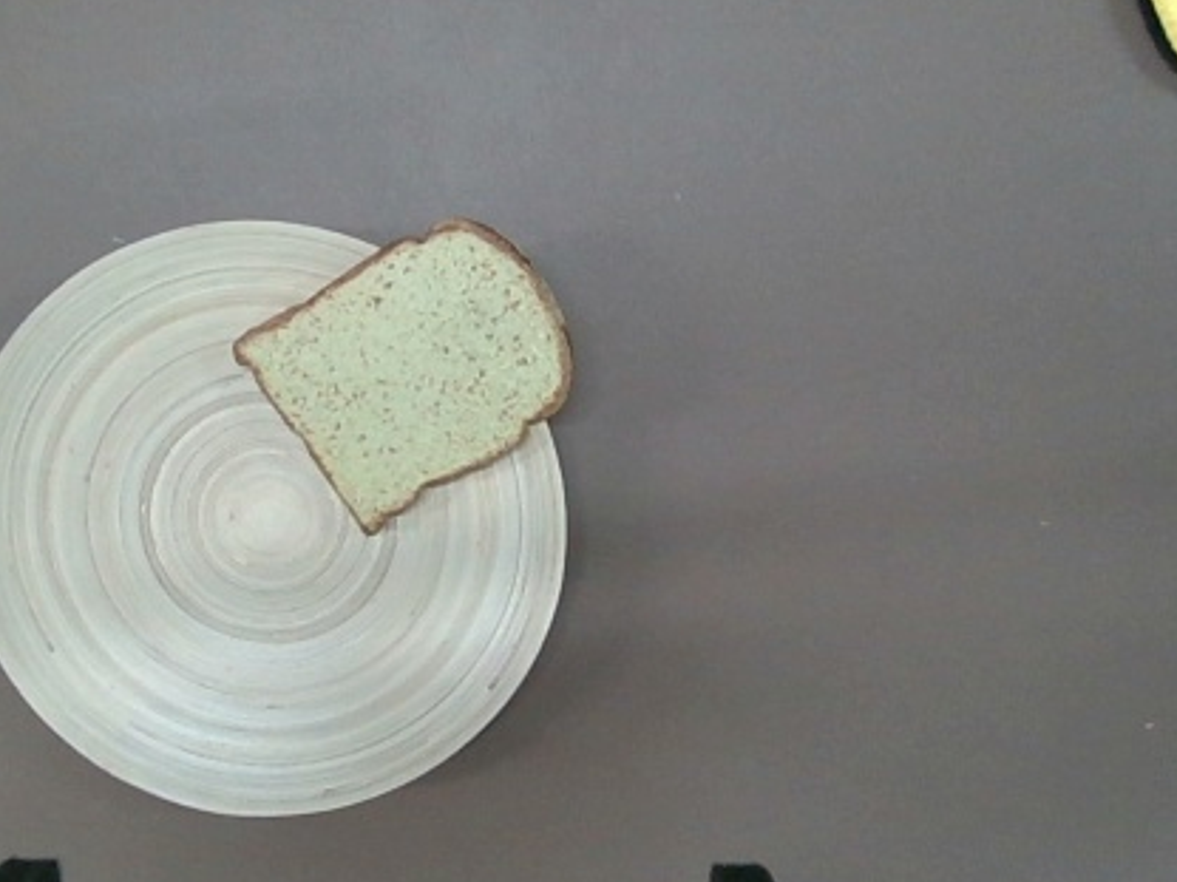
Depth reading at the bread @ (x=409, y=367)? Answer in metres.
0.512
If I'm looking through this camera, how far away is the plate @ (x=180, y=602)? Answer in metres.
0.574
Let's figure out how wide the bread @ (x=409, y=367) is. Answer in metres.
0.142
